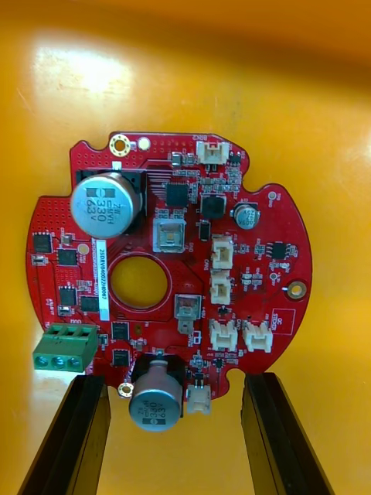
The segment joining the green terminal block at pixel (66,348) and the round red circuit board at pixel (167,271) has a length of 3.9 cm.
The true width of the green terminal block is 1.8 cm.
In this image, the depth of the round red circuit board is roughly 9.5 cm.
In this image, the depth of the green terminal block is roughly 9.2 cm.
